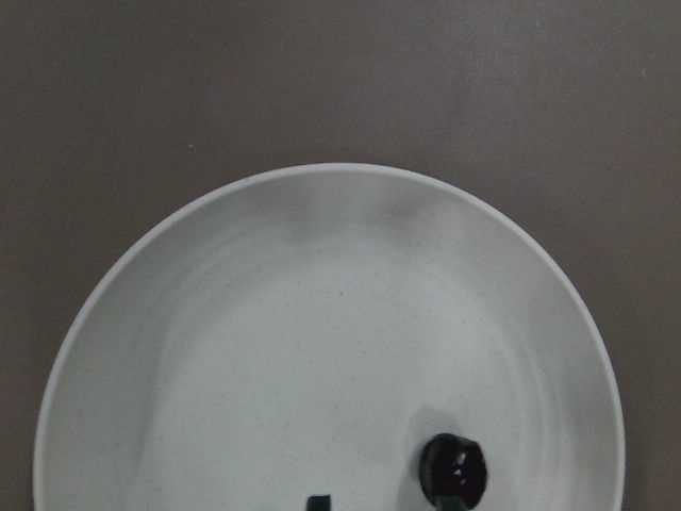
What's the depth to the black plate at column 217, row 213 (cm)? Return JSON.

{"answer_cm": null}

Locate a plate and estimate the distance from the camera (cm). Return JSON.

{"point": [319, 265], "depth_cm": 19.1}

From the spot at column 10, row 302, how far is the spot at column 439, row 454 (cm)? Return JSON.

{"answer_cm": 16.9}

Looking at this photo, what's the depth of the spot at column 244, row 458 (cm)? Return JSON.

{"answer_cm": 18.3}

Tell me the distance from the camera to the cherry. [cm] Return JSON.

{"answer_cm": 17.3}

